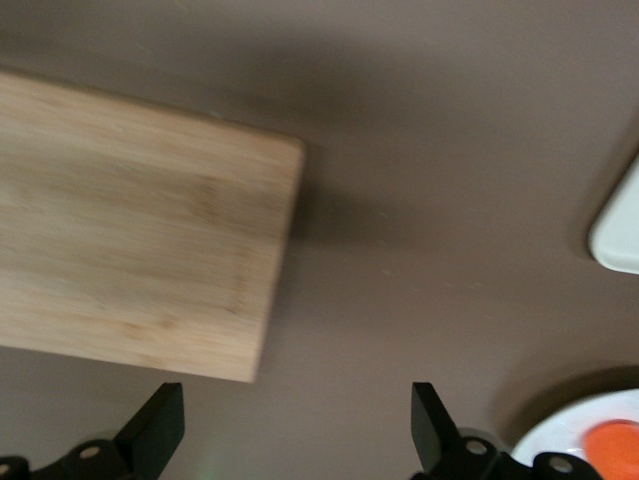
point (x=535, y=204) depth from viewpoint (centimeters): 28.7
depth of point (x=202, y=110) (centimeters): 24.7
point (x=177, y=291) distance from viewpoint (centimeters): 30.7
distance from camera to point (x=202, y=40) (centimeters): 22.6
